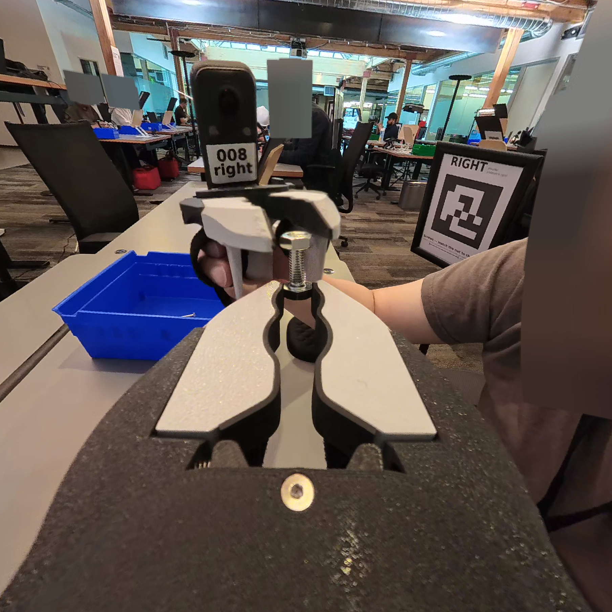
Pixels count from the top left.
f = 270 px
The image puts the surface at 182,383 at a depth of 7.4 cm.
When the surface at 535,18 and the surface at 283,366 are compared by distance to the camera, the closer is the surface at 283,366.
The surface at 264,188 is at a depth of 19.7 cm.
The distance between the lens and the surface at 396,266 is 250.4 cm.
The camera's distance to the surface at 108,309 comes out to 47.0 cm.
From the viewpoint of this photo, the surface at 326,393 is 7.3 cm away.
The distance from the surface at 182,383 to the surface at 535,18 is 771.7 cm.
